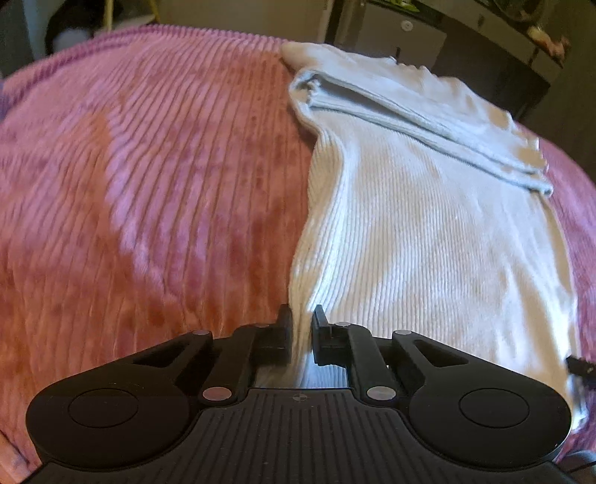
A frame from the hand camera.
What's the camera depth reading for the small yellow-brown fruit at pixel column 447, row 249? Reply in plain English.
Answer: I can't answer that: there isn't a small yellow-brown fruit in the photo.
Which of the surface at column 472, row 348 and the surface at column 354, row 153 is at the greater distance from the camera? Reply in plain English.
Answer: My answer is the surface at column 354, row 153.
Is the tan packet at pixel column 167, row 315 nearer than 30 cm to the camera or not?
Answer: I can't answer that: there isn't a tan packet in the photo.
